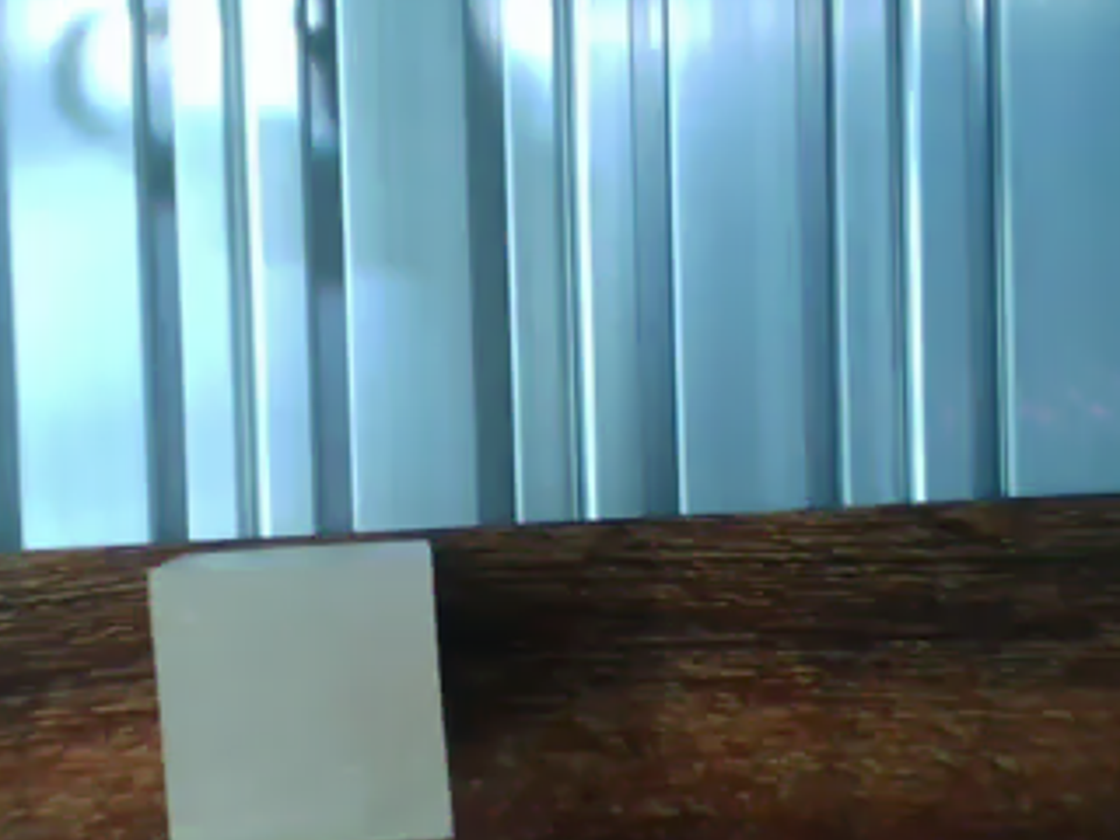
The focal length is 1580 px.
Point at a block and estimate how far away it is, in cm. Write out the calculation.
Location: (295, 652)
Edge pixels: (162, 709), (438, 687)
Size in the image = √((438 − 162)² + (709 − 687)²) = 277 px
Physical size ≈ 5.6 cm
Distance = focal length × physical size / size in the image = 1580 × 5.6 / 277 = 31.9 cm
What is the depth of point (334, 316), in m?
0.380
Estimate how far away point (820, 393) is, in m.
0.380
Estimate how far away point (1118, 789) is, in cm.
37.9
